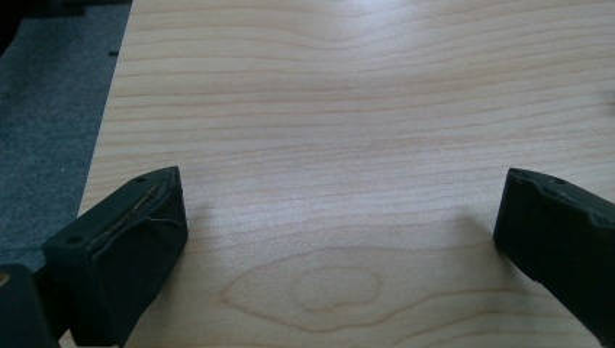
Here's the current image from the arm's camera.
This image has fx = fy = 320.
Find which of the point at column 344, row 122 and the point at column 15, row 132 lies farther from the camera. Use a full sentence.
Of the point at column 344, row 122 and the point at column 15, row 132, the more remote from the camera is the point at column 15, row 132.
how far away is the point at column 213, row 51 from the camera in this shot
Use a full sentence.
From where the picture was taken, the point at column 213, row 51 is about 0.127 meters away.
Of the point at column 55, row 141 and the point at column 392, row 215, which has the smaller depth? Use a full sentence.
Looking at the point at column 55, row 141 and the point at column 392, row 215, what sits nearer the lens is the point at column 392, row 215.
